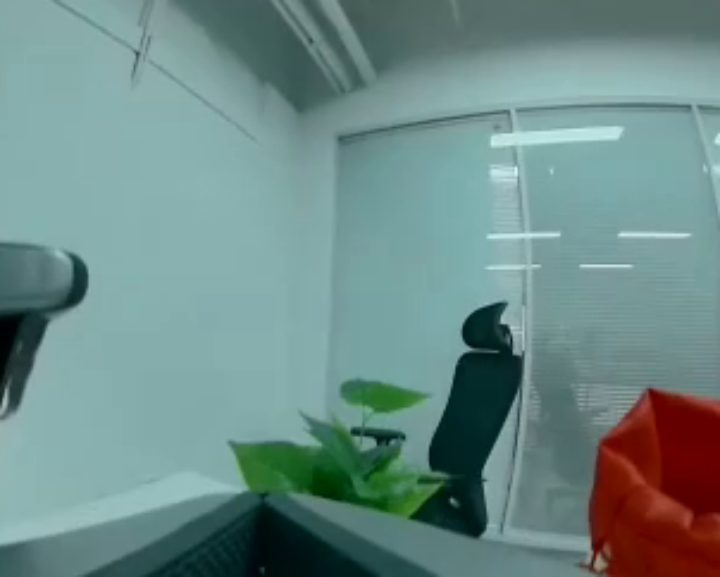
Am I right that the spot at pixel <516, 156> is closer to the camera than the spot at pixel <485, 456>, or not? Return a boolean.
Answer: False
Need depth of the spot at pixel <365, 120> from the camera. Answer in a sentence.
Answer: From the lens, the spot at pixel <365, 120> is about 2.32 metres away.
What's the camera's distance to the spot at pixel <408, 368>? Answer in a sentence.
Answer: The estimated depth of the spot at pixel <408, 368> from the camera is 2.03 metres.
What's the range from the camera to the spot at pixel <523, 89>? Answer in a sentence.
Answer: The spot at pixel <523, 89> is at a depth of 2.04 metres.
In this picture, how far from the camera is the spot at pixel <153, 96>? Answer in a sentence.
Answer: The depth of the spot at pixel <153, 96> is 1.26 metres.
How far is the spot at pixel <127, 487> from me, looking through this camera? Answer in a sentence.
Answer: The camera is separated from the spot at pixel <127, 487> by 1.03 metres.
